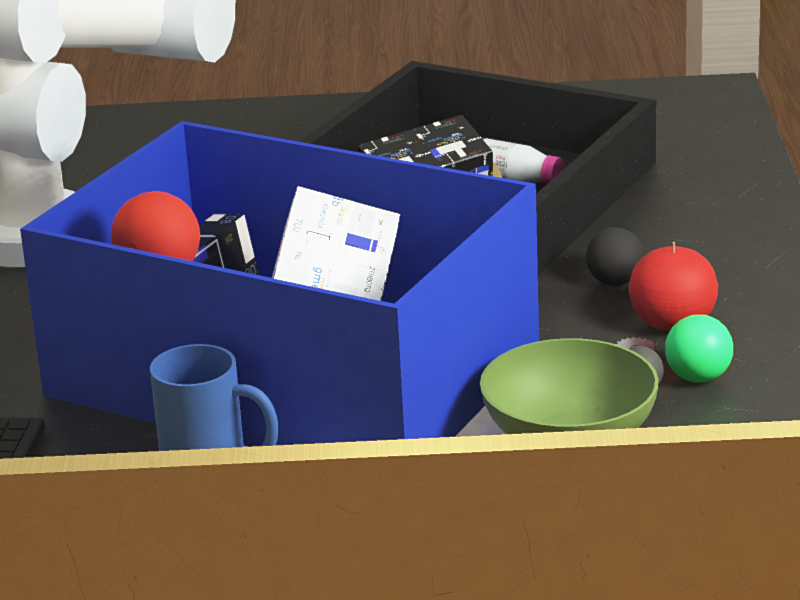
Query: Checking: how far is the ball at (613,255) from my camera right now, in m? Tell me briefly.
Result: About 2.18 m.
Query: depth of the mug at (202,400)
Measure in m. Tell me briefly.
Result: 1.87 m from the camera.
Query: What's the range from the camera to the spot at (443,0), in m? Tell me briefly.
Result: The depth is 4.72 m.
Query: The bowl at (568,387) is how far from the camera, in m? Tell me briefly.
Result: Estimated at 2.01 m.
Query: What's the depth to the spot at (326,228), in m? Tell me briefly.
Result: 2.02 m, roughly.
